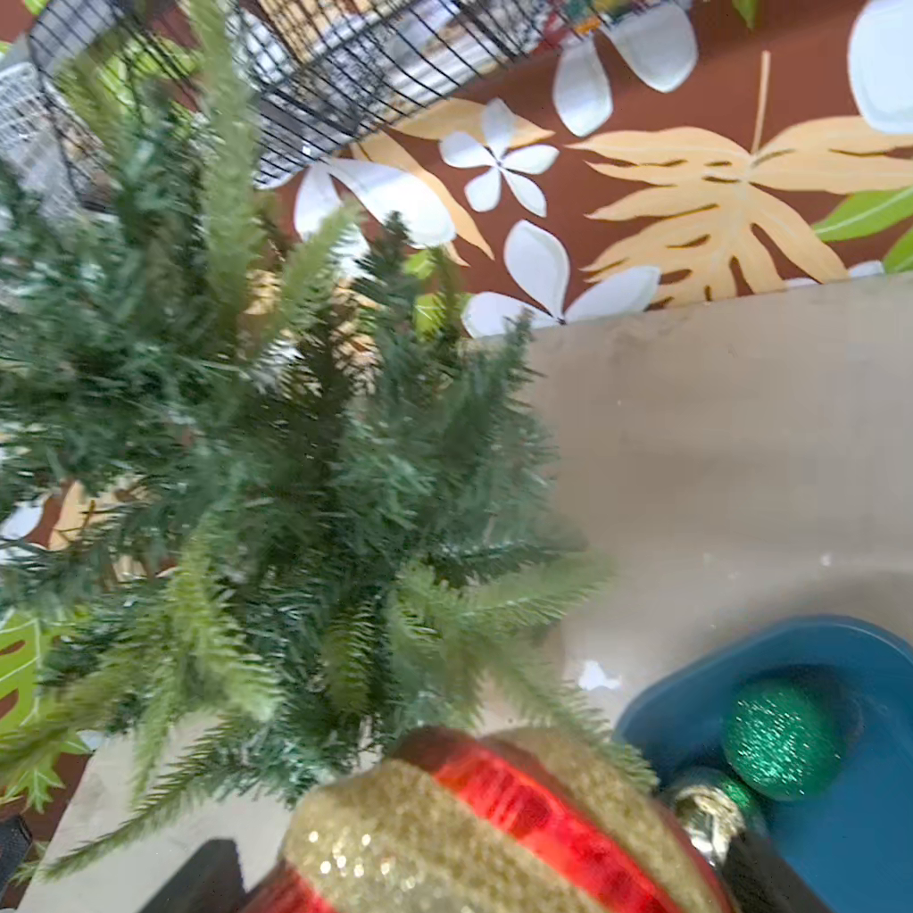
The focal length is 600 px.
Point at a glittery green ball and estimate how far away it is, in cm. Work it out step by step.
Location: (781, 730)
Edges: (757, 791), (807, 693)
Size in the image = √((807 − 757)² + (791 − 693)²) = 110 px
Physical size ≈ 5.3 cm
Depth = focal length × physical size / size in the image = 600 × 5.3 / 110 = 28.9 cm
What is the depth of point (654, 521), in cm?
45.6
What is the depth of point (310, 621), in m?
0.284
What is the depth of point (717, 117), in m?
0.417
